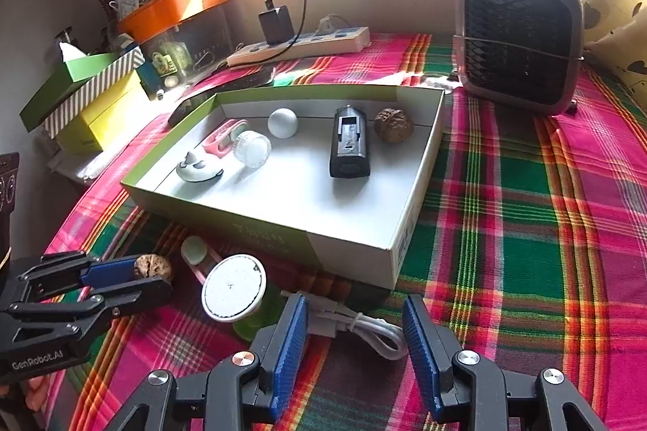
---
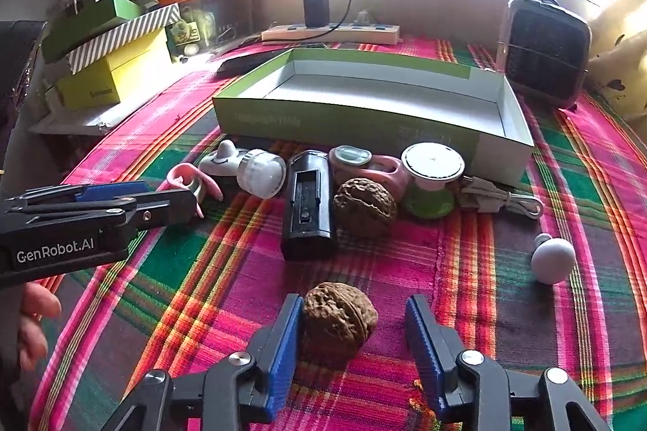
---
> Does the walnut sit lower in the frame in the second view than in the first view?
Yes.
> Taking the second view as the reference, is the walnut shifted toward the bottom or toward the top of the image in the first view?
Toward the top.
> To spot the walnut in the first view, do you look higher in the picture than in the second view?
Yes.
